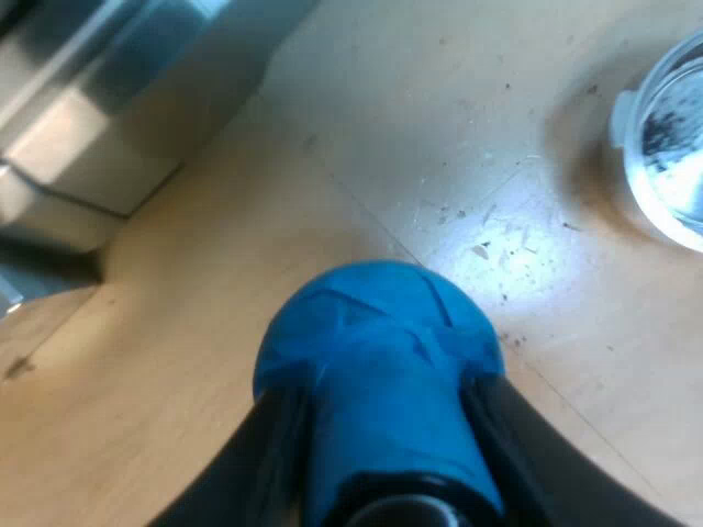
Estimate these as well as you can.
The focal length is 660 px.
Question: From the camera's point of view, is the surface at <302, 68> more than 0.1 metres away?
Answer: yes

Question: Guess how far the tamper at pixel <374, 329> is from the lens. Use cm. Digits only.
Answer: 10.8

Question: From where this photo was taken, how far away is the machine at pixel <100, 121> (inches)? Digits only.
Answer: 6.0

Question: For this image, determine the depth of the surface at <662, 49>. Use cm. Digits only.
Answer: 19.6

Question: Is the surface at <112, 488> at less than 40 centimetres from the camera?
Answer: yes

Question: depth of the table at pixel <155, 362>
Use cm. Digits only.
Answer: 21.1

